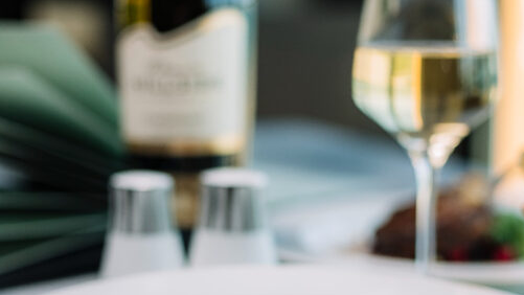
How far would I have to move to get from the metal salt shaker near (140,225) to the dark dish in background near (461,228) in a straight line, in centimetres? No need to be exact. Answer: 25 centimetres
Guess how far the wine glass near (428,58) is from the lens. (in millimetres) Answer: 880 millimetres
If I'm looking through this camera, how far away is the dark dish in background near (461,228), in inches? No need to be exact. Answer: 39 inches
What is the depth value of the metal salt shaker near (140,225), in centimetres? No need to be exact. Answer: 86 centimetres
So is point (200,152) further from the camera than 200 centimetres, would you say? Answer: no
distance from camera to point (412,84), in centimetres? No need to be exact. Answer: 88 centimetres
